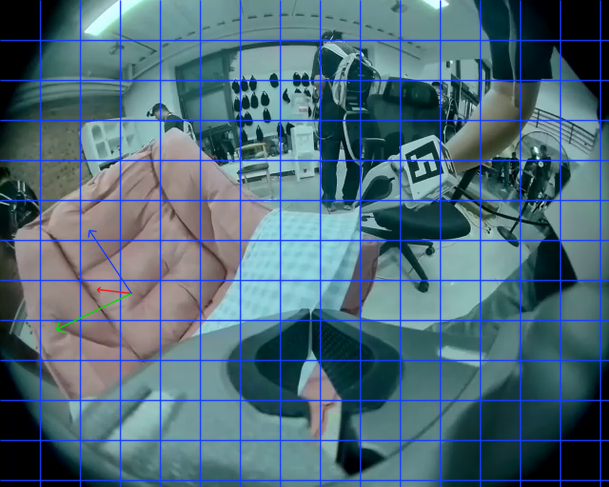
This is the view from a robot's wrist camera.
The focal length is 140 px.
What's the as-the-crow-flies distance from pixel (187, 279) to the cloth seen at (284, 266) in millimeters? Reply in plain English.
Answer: The distance of pixel (187, 279) from the cloth seen at (284, 266) is about 318mm.
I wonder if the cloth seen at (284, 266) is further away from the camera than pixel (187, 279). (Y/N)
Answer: N
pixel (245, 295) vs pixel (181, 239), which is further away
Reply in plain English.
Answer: Comparing pixel (181, 239) and pixel (245, 295), the more distant object is pixel (181, 239).
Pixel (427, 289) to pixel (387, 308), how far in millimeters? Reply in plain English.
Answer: The vector from pixel (427, 289) to pixel (387, 308) has a length of 312mm.
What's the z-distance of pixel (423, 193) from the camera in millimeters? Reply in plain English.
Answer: Relative to the camera, pixel (423, 193) sits at a depth of 170mm.
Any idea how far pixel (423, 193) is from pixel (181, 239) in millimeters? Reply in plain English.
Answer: Pixel (181, 239) lies at a distance from pixel (423, 193) of about 551mm.
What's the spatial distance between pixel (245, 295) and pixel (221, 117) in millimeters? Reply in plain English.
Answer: The 3D distance between pixel (245, 295) and pixel (221, 117) comes to 3092mm.
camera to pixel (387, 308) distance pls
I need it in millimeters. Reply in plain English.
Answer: Judging by eye, pixel (387, 308) is 676mm from the camera.
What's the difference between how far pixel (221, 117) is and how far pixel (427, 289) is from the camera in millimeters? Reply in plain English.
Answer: From the camera, pixel (221, 117) is more distant than pixel (427, 289) by 1151mm.
